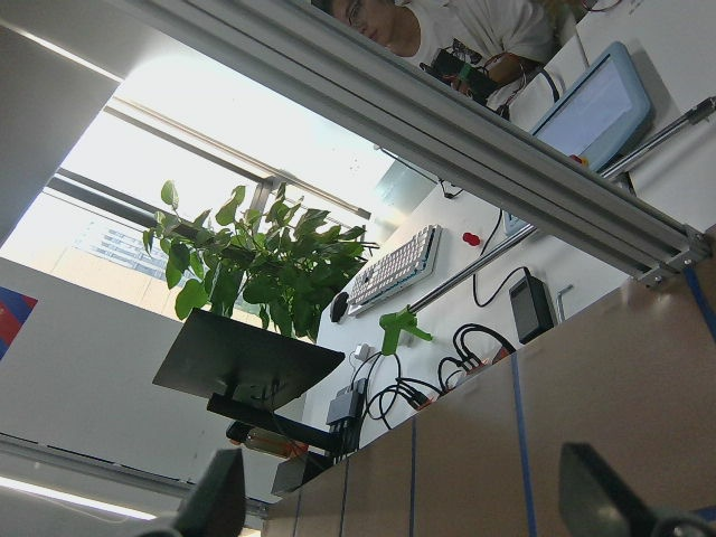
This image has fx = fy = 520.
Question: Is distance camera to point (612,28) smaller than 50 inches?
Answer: yes

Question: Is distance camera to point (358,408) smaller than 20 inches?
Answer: no

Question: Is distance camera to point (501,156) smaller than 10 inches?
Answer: no

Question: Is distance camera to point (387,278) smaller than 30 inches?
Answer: no

